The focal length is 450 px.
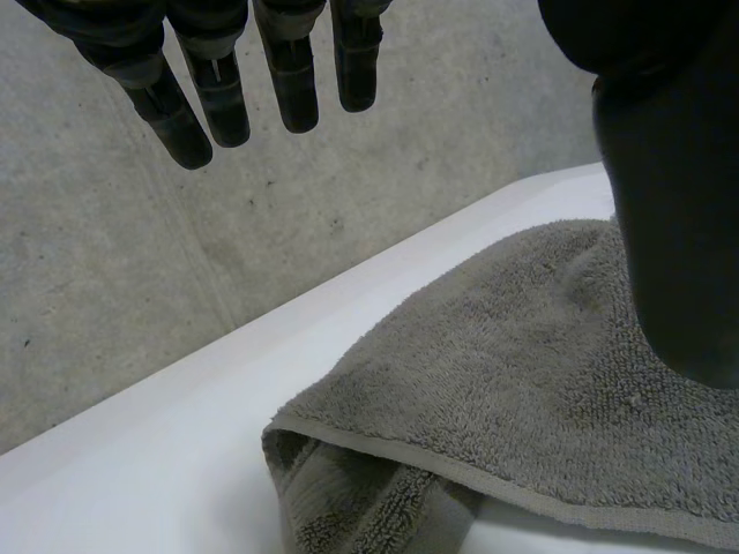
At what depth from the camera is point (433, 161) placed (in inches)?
32.17

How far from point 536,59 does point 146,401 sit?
97.3cm

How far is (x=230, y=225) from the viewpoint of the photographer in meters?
0.625

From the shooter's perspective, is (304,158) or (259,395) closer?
(259,395)

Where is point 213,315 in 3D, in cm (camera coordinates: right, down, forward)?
(-21.4, 4.7, 61.4)

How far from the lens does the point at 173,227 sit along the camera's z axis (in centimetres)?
58.5

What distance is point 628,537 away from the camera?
160 mm

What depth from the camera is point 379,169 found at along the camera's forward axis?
754 millimetres

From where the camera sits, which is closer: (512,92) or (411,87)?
(411,87)

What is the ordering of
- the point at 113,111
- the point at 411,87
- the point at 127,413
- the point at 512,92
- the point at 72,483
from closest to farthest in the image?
the point at 72,483 < the point at 127,413 < the point at 113,111 < the point at 411,87 < the point at 512,92

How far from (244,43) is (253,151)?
14.9cm

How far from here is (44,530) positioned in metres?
0.296

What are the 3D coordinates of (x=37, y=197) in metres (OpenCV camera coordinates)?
(-0.376, -0.094, 0.507)

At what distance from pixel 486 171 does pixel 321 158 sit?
0.361m

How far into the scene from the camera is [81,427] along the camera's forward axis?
1.555 ft

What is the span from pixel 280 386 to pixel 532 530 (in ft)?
0.826

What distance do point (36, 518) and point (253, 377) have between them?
18.1 centimetres

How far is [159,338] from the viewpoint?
0.579 m

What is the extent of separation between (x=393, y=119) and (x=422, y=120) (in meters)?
0.064

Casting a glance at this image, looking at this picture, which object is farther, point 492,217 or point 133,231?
point 492,217

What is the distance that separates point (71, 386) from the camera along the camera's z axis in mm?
527

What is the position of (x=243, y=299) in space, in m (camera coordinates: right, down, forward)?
(-0.179, 0.026, 0.636)

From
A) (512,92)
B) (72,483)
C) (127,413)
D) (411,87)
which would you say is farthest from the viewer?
(512,92)
